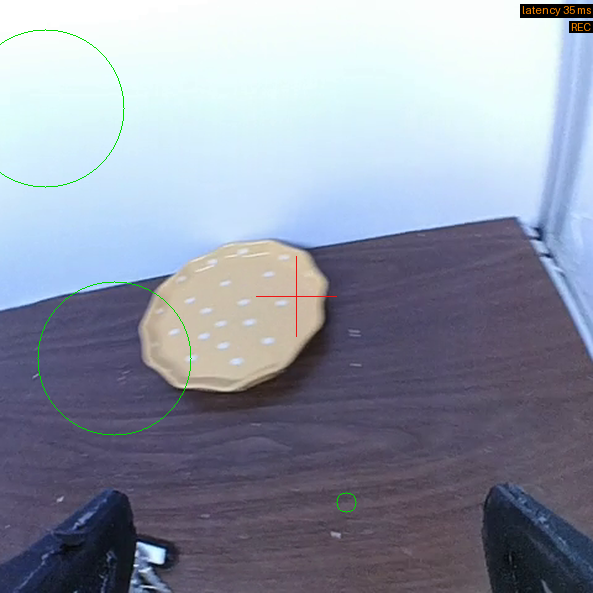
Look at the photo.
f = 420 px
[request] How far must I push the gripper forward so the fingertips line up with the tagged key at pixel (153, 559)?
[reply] about 0.109 metres
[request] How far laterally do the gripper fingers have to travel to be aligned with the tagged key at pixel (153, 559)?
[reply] 0.122 metres left
